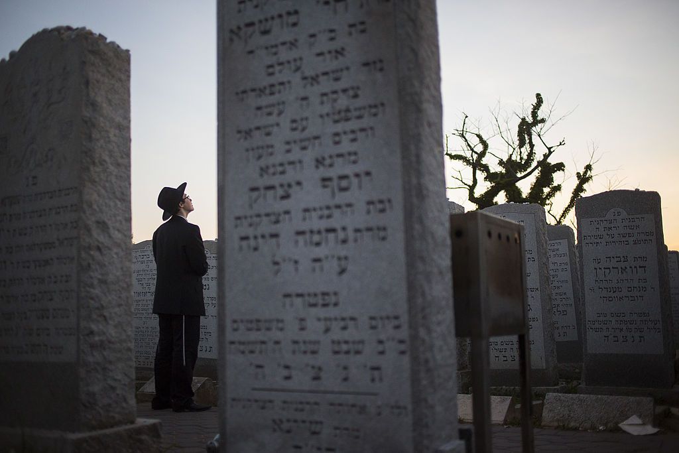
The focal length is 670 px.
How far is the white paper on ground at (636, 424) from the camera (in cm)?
578.1
